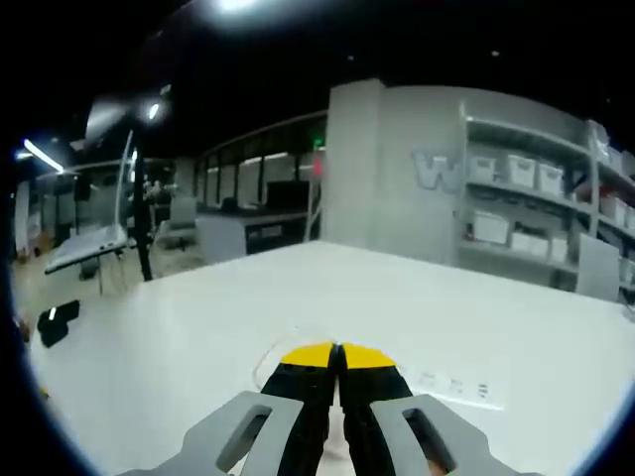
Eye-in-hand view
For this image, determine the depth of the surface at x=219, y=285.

46.9 cm

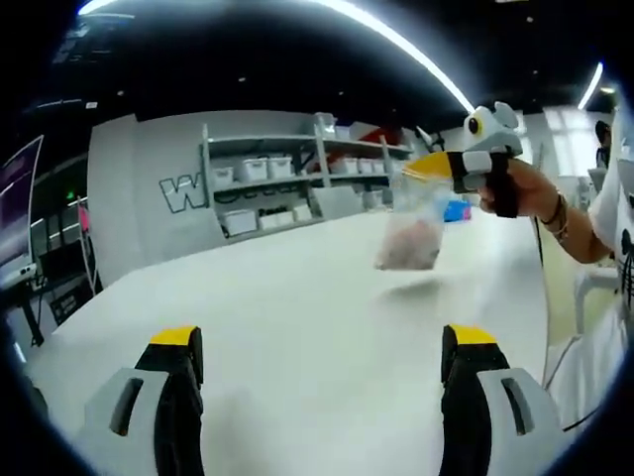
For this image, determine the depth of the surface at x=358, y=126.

427.5 cm

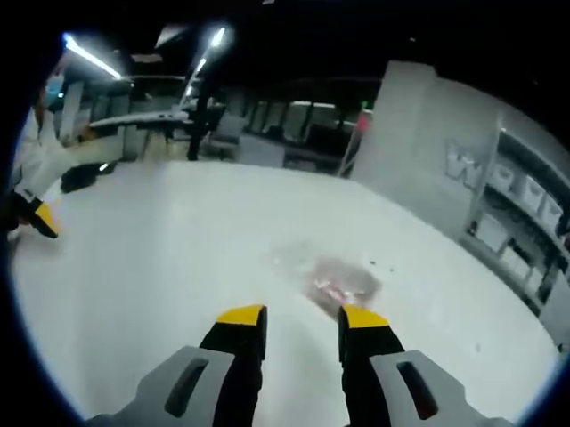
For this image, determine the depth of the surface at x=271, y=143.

201.9 cm

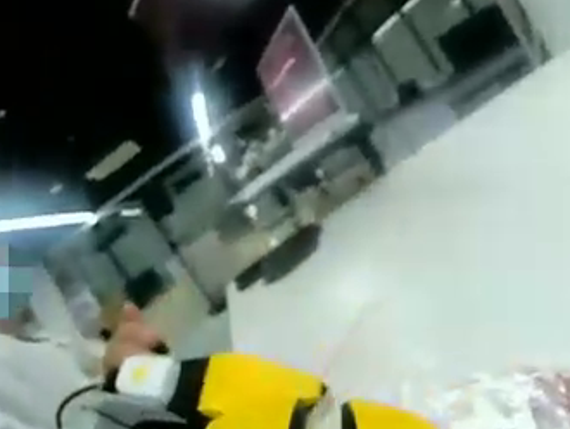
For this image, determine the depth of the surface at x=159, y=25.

86.3 cm

